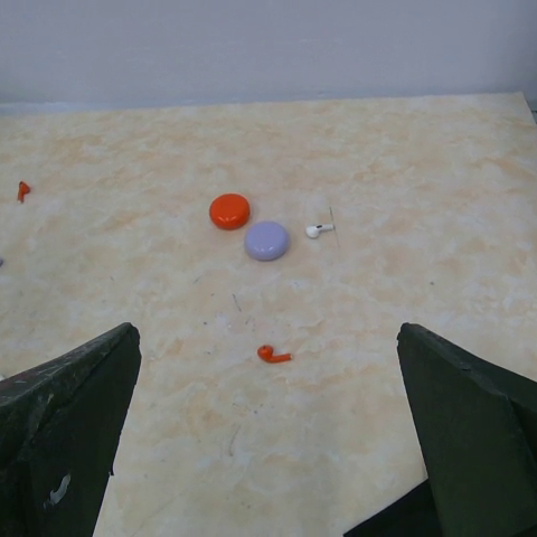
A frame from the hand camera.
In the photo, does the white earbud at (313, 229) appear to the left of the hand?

no

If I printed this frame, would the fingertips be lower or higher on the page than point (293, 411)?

higher

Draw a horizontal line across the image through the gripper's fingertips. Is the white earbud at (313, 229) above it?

yes

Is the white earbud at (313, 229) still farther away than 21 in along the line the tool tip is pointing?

no

